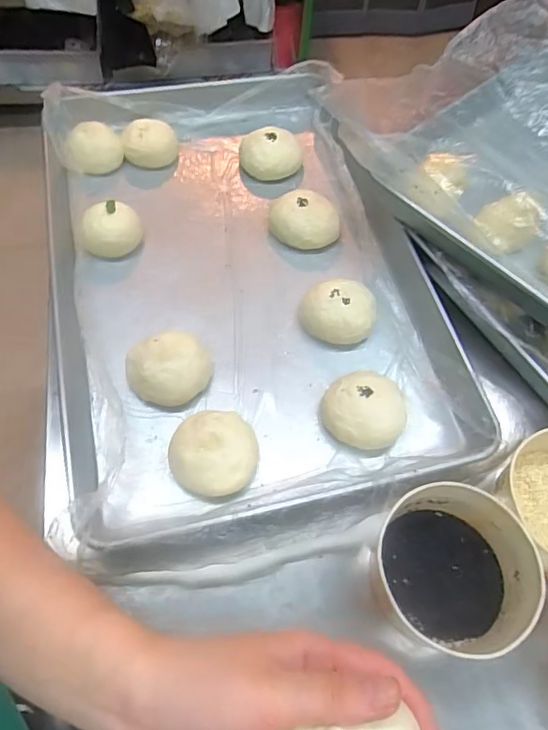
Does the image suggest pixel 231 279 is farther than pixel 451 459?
Yes

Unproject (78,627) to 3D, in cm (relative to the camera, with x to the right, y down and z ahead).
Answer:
(-9.2, 12.3, 24.8)

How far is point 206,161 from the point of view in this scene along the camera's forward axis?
0.738 m

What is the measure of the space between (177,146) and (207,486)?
480mm

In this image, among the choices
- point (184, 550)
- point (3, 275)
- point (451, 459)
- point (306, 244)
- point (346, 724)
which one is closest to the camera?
point (346, 724)

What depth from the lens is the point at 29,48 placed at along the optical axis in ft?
6.296

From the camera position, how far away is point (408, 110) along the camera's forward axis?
0.652m

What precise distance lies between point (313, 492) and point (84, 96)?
623 mm

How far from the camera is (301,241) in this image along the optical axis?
2.165 feet

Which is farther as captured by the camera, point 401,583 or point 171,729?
point 401,583

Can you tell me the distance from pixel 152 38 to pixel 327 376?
1745mm

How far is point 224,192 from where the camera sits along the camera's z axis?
0.706 m

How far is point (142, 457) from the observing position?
0.516 metres

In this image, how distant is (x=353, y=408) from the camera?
526mm

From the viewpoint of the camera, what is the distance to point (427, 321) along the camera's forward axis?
0.585 metres

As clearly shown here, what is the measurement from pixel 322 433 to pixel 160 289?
0.842 feet

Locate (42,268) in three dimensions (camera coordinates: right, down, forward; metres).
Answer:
(-0.780, -0.327, 1.780)

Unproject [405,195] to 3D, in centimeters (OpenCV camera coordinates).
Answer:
(14.8, -19.2, 59.6)

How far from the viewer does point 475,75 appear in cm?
71.7

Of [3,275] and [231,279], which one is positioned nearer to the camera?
[231,279]

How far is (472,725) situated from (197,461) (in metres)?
0.313

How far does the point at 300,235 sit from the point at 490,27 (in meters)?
0.413

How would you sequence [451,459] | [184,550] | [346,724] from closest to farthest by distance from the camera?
1. [346,724]
2. [184,550]
3. [451,459]
